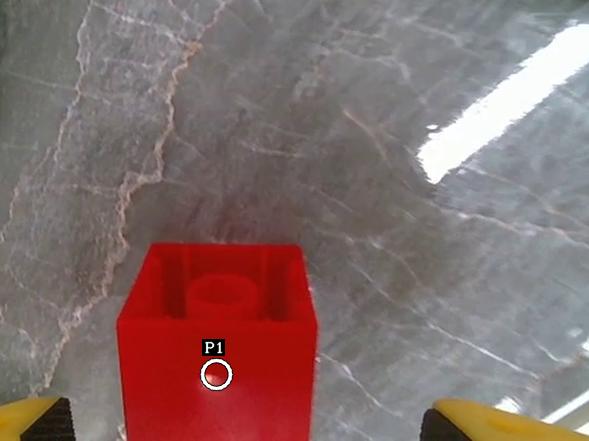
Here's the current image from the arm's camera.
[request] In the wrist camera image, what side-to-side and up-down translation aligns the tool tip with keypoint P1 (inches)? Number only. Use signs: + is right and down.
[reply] -0.2, -0.6
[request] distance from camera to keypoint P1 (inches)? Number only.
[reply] 3.3
